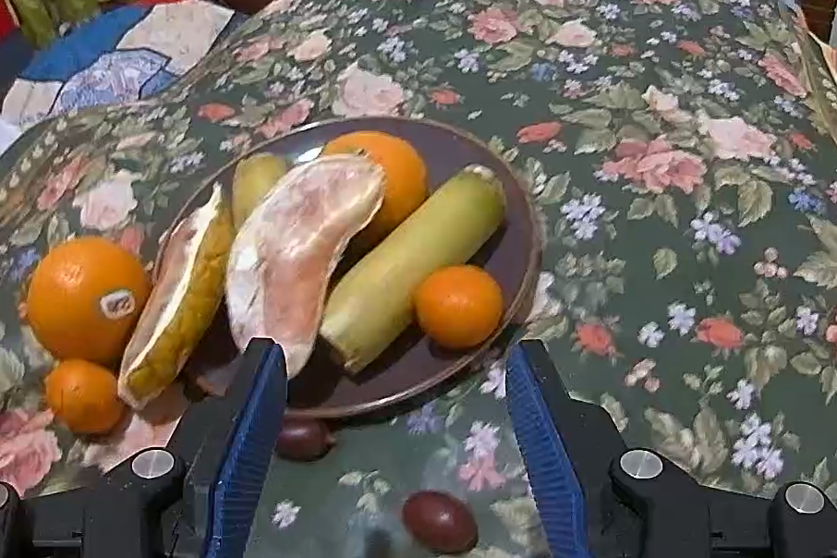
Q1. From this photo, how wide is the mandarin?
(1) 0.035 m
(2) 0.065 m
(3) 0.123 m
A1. 1

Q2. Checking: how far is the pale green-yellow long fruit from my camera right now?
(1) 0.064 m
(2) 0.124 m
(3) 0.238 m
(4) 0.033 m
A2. 3

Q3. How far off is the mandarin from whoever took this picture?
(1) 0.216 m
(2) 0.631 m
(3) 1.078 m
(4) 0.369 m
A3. 1

